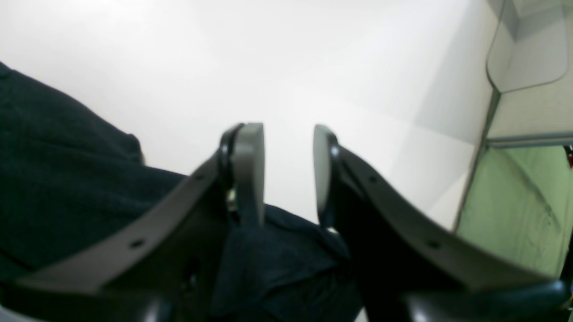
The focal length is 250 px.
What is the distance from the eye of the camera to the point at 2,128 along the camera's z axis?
5.44 inches

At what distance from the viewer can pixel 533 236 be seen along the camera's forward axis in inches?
18.43

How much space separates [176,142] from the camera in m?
0.189

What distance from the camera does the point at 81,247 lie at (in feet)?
0.510

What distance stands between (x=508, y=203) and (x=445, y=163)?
0.177 m

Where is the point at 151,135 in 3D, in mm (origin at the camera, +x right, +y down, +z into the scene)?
(-100, -19, 182)

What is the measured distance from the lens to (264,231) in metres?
0.211

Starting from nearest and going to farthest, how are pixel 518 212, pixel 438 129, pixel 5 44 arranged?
pixel 5 44 < pixel 438 129 < pixel 518 212

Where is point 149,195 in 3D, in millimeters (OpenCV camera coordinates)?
(-97, 24, 172)

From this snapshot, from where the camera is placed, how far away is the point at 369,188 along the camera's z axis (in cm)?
7.5

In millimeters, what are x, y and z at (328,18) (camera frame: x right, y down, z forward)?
(43, -148, 252)

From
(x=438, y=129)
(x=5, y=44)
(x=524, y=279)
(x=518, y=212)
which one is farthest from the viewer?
(x=518, y=212)

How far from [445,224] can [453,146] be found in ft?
0.372

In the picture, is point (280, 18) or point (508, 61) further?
point (508, 61)

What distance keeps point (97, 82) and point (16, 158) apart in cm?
6.5

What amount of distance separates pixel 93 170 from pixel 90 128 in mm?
27

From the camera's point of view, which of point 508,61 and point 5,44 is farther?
point 508,61

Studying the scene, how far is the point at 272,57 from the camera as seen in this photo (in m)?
0.224

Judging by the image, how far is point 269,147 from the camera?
226mm

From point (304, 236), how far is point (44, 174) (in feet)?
0.626

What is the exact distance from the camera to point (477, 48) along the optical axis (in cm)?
38.6

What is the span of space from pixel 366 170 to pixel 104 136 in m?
0.166
